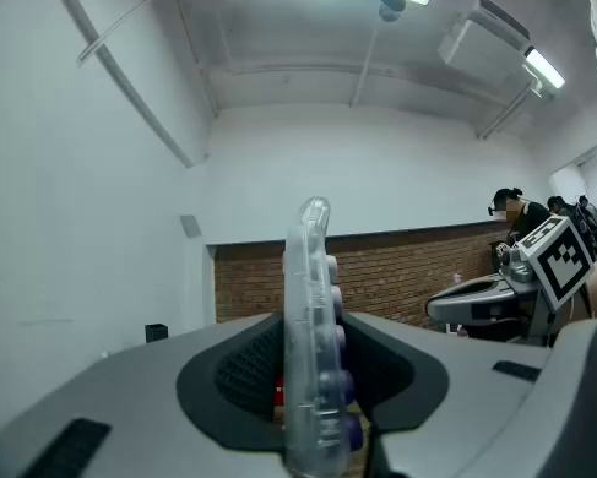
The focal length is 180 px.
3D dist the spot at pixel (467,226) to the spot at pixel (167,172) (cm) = 370
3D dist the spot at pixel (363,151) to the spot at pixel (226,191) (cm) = 175
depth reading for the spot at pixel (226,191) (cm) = 200
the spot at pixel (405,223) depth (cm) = 193
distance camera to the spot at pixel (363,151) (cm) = 211
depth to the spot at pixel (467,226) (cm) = 205
